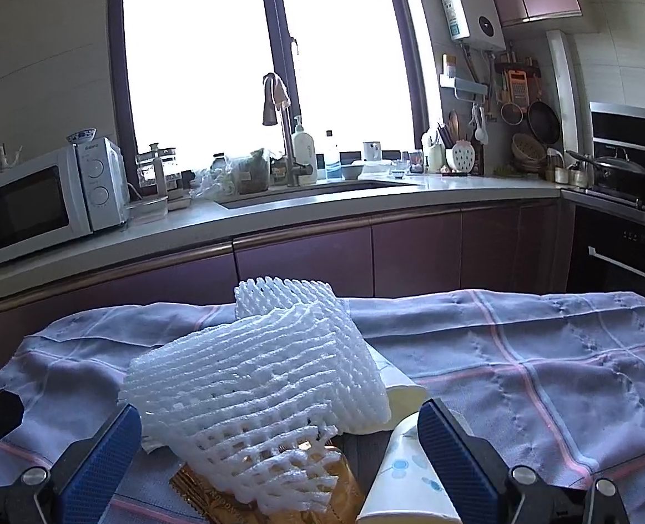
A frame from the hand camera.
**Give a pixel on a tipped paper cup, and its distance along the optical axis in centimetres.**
x=409, y=510, 10.7 cm

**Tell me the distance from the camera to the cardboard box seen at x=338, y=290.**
This photo doesn't show any cardboard box.

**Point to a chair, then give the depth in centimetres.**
I can't spot any chair.

